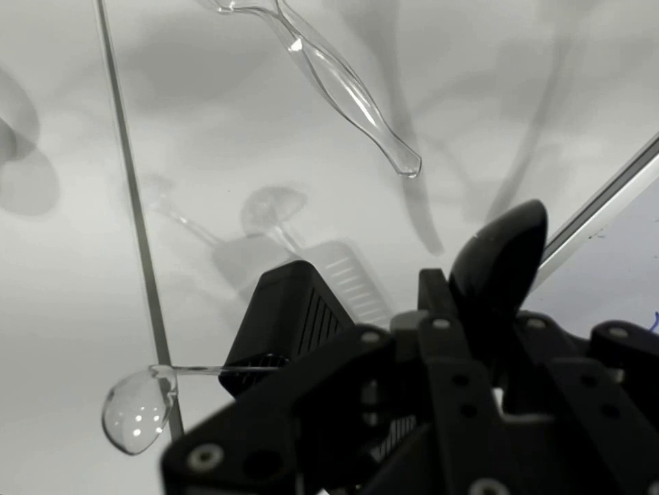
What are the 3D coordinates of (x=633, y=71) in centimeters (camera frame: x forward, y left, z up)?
(31.0, -19.4, 11.2)

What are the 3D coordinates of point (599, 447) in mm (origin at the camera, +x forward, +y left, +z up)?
(77, -43, -32)

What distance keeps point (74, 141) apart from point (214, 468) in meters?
0.407

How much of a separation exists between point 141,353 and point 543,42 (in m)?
0.489

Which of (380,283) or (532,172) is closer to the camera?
(532,172)

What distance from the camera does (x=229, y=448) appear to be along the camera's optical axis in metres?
0.087

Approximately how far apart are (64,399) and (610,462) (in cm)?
68.9

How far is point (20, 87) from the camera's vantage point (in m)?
0.406

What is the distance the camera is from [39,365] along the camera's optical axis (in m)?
0.605

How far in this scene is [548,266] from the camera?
397 millimetres

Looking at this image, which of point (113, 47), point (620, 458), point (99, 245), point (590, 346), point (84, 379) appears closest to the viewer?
point (620, 458)

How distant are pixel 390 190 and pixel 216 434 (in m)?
0.318

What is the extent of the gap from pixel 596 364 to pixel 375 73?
0.283 meters

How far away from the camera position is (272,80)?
0.361 meters

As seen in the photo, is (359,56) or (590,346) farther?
(359,56)

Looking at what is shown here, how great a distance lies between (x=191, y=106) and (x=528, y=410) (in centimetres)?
33.8

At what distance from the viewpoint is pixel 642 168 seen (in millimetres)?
340

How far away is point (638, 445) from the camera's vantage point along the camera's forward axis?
0.076m

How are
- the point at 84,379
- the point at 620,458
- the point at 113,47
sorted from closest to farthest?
the point at 620,458, the point at 113,47, the point at 84,379

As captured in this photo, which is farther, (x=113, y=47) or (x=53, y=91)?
(x=53, y=91)

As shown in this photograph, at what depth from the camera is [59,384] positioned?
620mm

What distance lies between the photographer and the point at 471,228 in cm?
39.7

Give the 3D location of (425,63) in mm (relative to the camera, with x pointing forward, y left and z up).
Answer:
(334, -64, 123)
